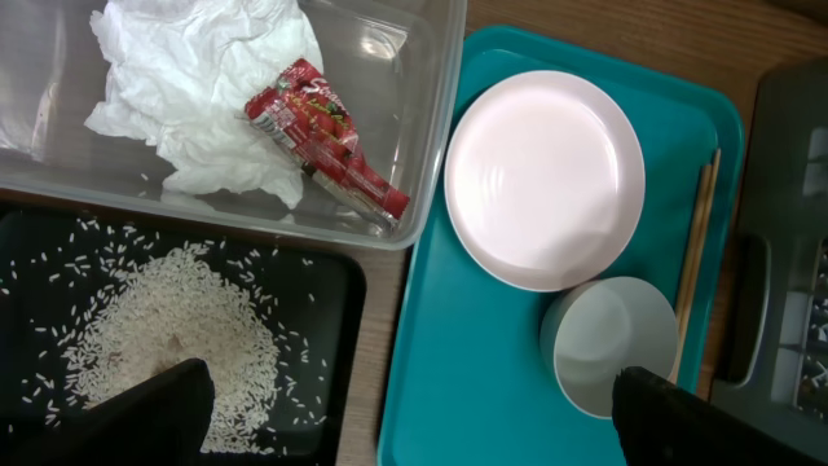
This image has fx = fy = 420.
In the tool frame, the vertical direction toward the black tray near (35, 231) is down.
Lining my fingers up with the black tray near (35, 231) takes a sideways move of 27.0 centimetres left.
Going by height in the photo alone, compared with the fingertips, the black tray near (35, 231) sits higher.
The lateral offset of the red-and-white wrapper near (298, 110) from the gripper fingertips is 8.1 centimetres left.
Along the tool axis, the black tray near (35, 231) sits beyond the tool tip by 19.6 centimetres.
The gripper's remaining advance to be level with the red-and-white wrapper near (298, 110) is 23.0 centimetres.
